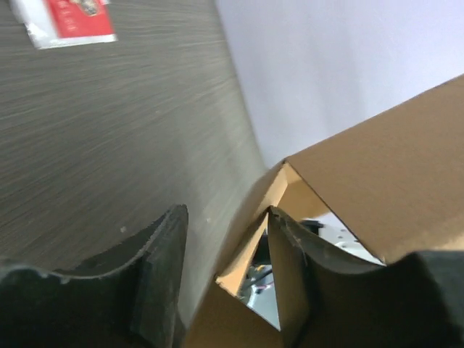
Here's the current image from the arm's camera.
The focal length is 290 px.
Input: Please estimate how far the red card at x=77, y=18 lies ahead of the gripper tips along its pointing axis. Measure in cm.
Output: 23.3 cm
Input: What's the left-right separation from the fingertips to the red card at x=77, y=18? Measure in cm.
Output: 15.6 cm to the left
